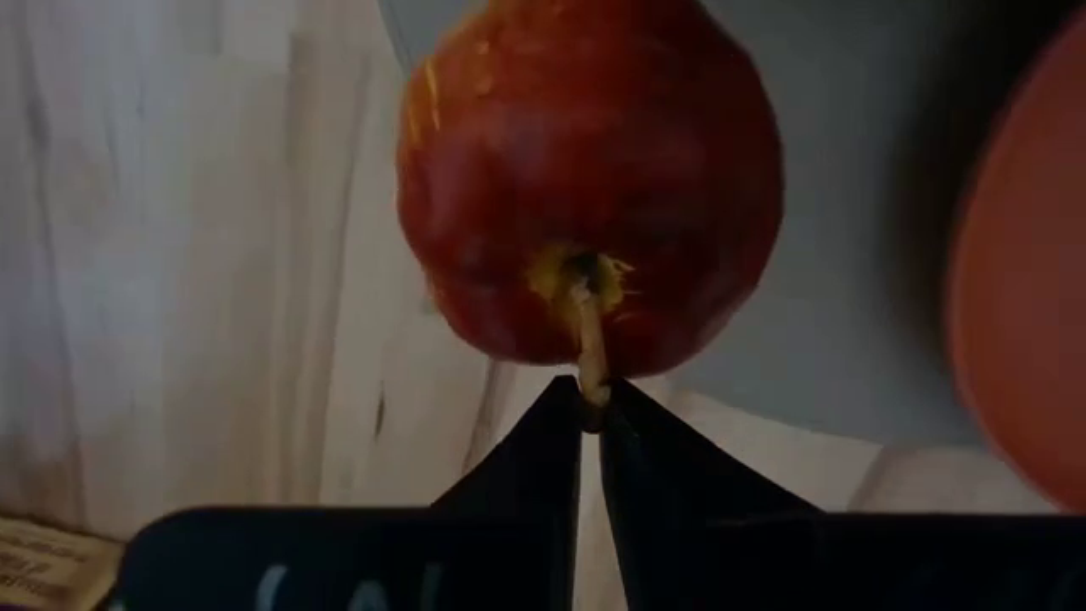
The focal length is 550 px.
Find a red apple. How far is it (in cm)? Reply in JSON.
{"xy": [589, 177], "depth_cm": 8.1}
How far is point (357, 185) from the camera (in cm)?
18.9
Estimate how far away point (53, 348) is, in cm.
22.8
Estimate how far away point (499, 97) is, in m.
0.081
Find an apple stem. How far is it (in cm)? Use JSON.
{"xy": [589, 347], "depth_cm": 9.4}
